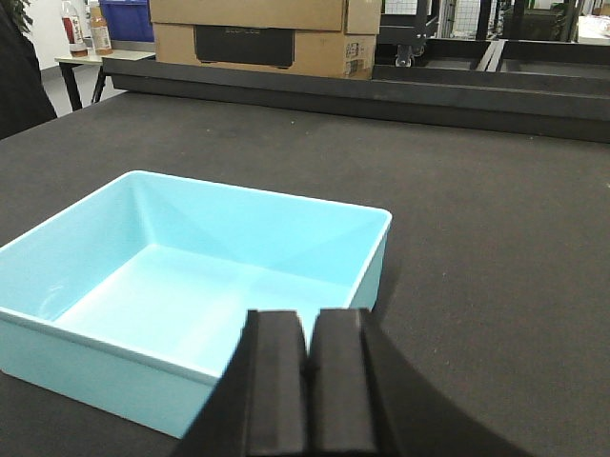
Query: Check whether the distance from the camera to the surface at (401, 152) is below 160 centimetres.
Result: yes
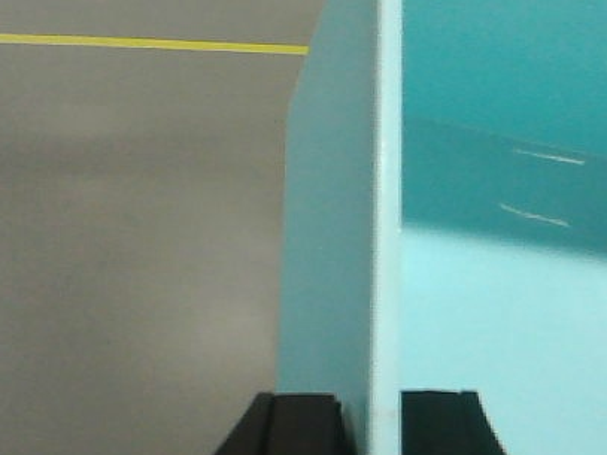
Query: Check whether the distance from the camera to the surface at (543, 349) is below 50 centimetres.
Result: yes
